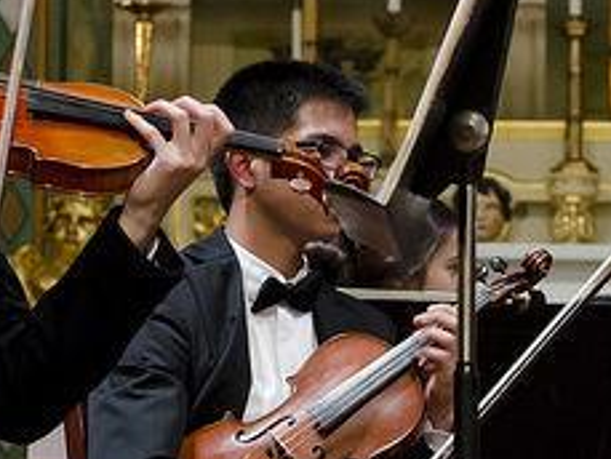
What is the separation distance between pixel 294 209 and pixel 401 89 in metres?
5.34

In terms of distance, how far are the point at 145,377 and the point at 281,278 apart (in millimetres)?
605

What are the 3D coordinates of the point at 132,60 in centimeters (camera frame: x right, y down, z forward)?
(-41, -40, 1314)

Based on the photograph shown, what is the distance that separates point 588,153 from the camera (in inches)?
453

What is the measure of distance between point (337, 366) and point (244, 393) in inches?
12.6

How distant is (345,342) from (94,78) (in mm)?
5986

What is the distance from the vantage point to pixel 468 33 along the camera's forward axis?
580 centimetres

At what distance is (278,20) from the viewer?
13655mm

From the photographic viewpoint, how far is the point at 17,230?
13.1 metres

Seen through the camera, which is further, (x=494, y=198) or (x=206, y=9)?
(x=206, y=9)

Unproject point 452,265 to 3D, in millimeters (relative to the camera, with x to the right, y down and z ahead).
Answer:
(236, 58, 8874)

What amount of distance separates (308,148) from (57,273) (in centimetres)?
314

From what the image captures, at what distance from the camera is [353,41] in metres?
13.4

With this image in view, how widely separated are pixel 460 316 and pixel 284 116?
6.99 ft

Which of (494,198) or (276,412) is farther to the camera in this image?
(494,198)

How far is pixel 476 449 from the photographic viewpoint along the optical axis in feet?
20.1

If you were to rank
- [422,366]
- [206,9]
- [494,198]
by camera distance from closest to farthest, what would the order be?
[422,366]
[494,198]
[206,9]

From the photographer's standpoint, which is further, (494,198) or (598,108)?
(598,108)

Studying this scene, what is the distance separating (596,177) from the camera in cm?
1123

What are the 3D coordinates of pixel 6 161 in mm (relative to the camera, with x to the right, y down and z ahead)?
(-321, -73, 5947)

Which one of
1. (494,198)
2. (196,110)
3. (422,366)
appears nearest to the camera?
(196,110)

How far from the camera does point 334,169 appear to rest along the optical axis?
303 inches

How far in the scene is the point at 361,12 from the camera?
13.6 meters
